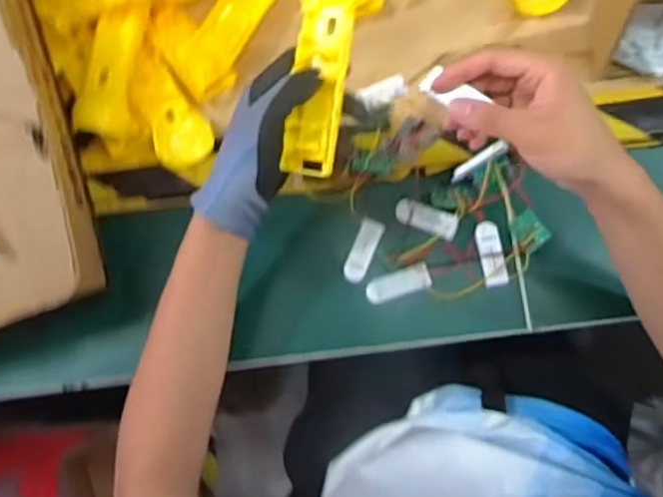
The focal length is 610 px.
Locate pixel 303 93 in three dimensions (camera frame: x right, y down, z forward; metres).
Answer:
(-0.021, -0.114, 0.446)

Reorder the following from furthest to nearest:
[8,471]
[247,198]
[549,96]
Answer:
1. [8,471]
2. [247,198]
3. [549,96]

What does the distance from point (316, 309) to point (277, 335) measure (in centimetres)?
4.5

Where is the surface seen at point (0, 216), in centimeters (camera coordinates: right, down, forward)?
(-29.6, -2.9, 56.0)

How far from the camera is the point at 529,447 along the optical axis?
0.54 metres

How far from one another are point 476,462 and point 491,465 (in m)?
0.01

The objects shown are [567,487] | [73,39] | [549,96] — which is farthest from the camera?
[73,39]

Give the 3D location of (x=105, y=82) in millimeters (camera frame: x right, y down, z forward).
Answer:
(-203, -150, 558)

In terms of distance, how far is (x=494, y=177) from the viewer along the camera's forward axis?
1.830 feet

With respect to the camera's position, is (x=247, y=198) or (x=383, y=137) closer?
(x=247, y=198)

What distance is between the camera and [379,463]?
50.4cm

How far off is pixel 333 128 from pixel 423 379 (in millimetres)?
305

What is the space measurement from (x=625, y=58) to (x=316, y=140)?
31.2cm

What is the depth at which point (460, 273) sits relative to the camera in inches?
21.72

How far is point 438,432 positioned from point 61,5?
523 millimetres

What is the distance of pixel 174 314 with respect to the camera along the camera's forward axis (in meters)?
0.48

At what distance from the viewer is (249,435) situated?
120.4 cm

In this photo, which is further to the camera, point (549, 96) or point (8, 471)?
point (8, 471)

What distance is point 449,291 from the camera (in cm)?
55.3

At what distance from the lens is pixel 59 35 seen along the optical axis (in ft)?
1.84

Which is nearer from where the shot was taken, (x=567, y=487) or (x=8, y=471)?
(x=567, y=487)

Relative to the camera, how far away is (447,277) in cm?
55.3

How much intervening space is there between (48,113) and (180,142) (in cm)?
11.1
